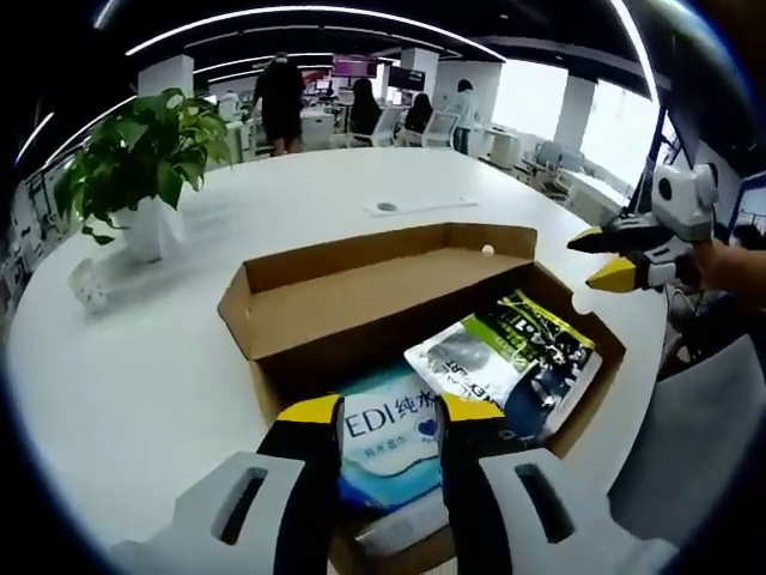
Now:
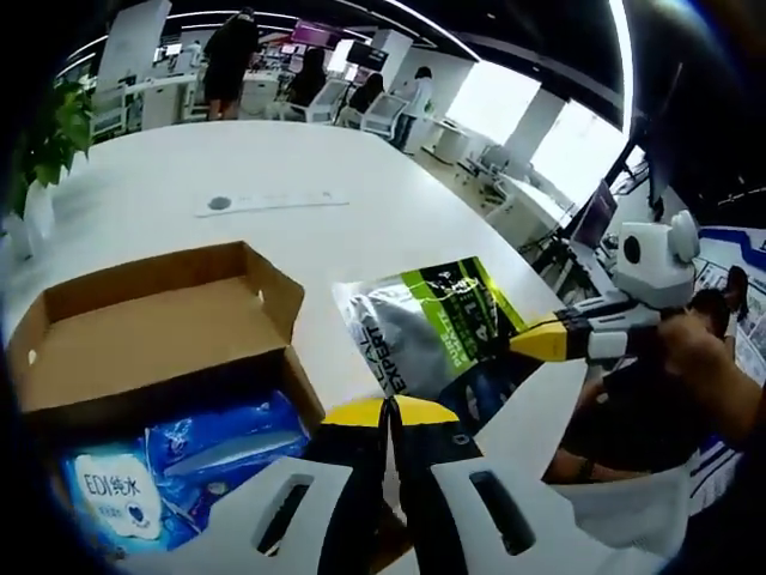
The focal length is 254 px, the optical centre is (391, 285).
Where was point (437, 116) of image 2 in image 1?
[485, 124]
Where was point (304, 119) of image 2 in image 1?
[371, 145]
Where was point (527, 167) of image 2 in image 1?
[579, 157]
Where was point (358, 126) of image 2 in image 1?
[420, 145]
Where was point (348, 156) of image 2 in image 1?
[452, 170]
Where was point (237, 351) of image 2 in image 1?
[512, 265]
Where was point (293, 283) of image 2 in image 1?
[524, 228]
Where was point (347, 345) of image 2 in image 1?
hidden
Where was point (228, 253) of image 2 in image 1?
[442, 231]
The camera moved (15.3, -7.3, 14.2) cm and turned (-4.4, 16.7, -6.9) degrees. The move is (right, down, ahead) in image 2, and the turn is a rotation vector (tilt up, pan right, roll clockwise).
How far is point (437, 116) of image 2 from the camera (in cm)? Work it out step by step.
Same point in image 1: (485, 124)
Lens distortion: too large to triangulate
Estimated depth: about 429.9 cm
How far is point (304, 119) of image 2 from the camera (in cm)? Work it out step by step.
Same point in image 1: (371, 145)
Lens distortion: too large to triangulate
Estimated depth: about 187.6 cm
